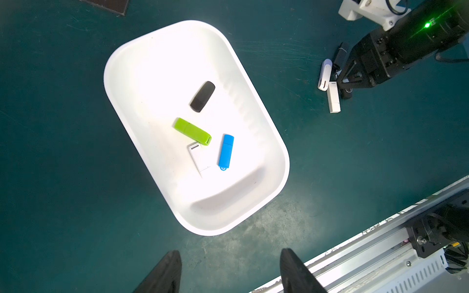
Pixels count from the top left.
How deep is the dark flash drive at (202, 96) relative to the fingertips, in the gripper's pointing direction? Approx. 8.1in.
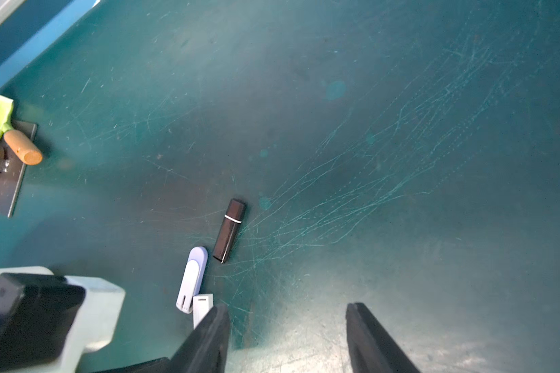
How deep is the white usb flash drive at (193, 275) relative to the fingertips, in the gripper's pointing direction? Approx. 4.2in.
